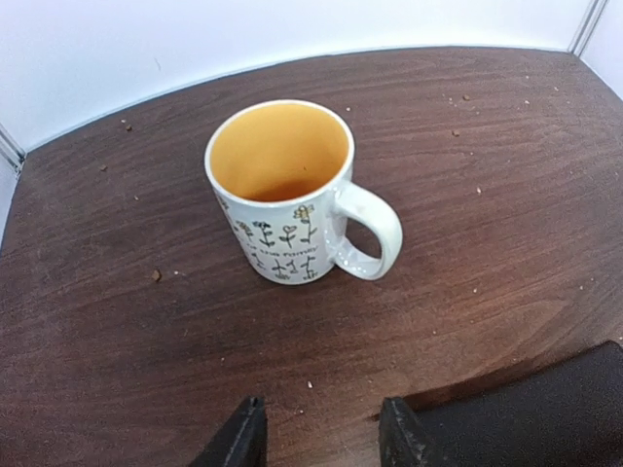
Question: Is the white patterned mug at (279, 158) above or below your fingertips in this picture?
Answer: above

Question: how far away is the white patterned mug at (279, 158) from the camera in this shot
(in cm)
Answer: 24

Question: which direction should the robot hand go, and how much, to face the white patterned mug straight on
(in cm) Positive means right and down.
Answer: [-3, -5]

